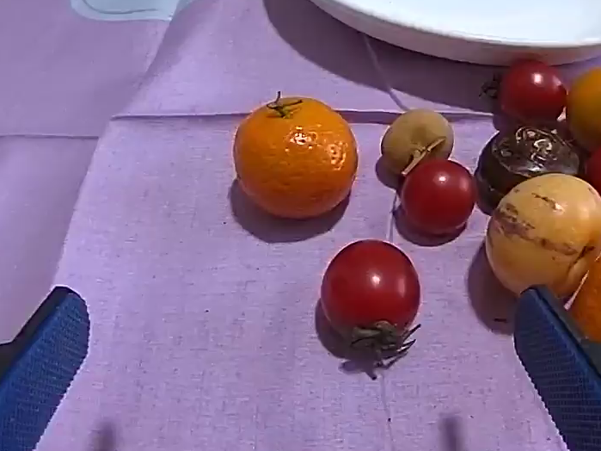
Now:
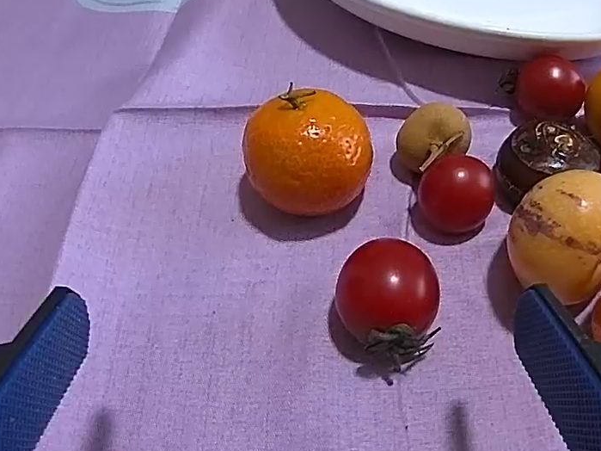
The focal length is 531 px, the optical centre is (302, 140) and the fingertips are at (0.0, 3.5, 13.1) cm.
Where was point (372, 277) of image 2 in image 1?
[355, 277]
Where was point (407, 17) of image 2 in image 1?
[393, 25]
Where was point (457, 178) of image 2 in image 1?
[439, 182]
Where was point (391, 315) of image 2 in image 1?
[373, 313]
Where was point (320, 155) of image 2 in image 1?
[306, 161]
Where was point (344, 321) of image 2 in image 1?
[329, 318]
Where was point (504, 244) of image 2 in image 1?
[483, 245]
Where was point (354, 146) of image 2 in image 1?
[339, 152]
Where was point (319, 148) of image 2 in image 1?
[305, 154]
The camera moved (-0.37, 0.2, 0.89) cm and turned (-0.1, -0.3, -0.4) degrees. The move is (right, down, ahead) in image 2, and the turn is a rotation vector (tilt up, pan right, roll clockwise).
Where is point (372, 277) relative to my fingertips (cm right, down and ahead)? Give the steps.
Same point in image 1: (355, 277)
Lens distortion: too large to triangulate
Depth by eye ~ 14.6 cm
Right of the camera ~ 2.0 cm
Down from the camera ~ 3.9 cm
Offset = (right, down, depth) - fingertips = (2.0, 3.9, 14.6) - (0.0, 3.5, 13.1) = (2.0, 0.4, 1.5) cm
Would closing now pinch that exact spot? maybe
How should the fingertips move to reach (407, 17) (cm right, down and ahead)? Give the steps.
Same point in image 1: (393, 25)
Lens distortion: too large to triangulate
Depth by eye ~ 22.3 cm
Right of the camera ~ 4.5 cm
Down from the camera ~ -5.3 cm
Offset = (right, down, depth) - fingertips = (4.5, -5.3, 22.3) - (0.0, 3.5, 13.1) = (4.5, -8.8, 9.2) cm
Would closing now pinch that exact spot? no
